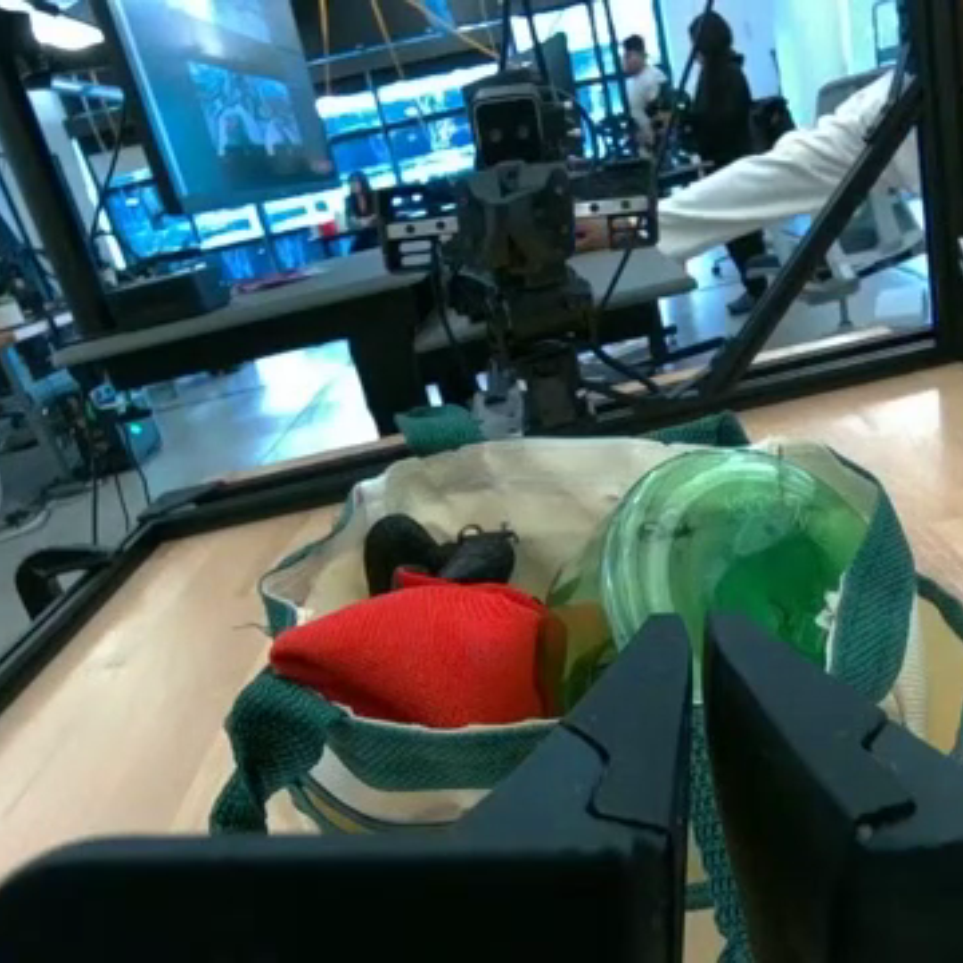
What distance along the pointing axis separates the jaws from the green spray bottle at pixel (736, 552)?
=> Around 7.1 centimeters forward.
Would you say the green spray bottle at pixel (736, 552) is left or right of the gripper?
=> Looks like right.
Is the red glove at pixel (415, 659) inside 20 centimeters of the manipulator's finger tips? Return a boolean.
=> true
